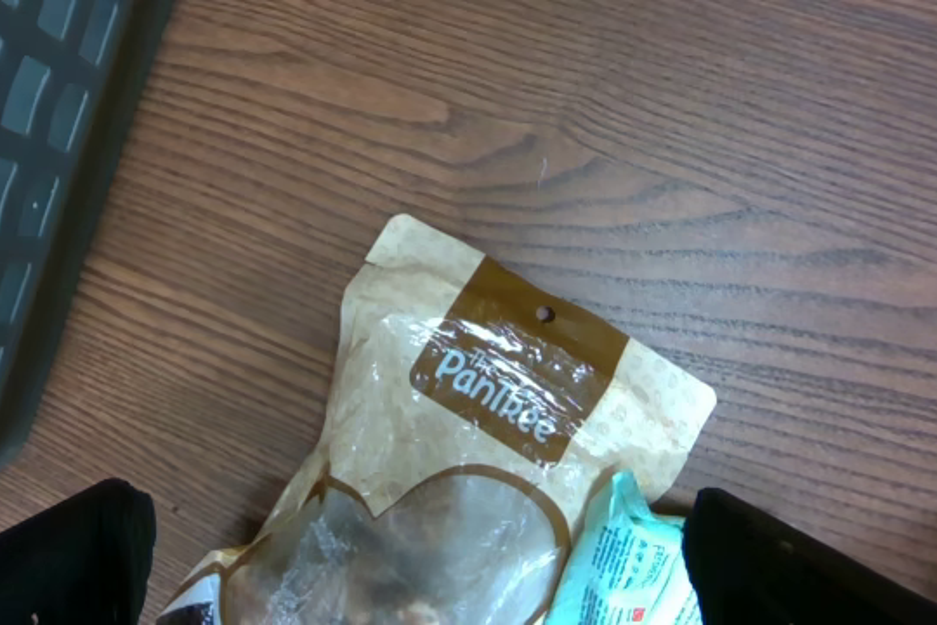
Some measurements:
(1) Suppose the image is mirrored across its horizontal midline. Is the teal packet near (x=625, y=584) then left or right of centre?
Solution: right
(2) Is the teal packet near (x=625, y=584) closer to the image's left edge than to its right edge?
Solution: no
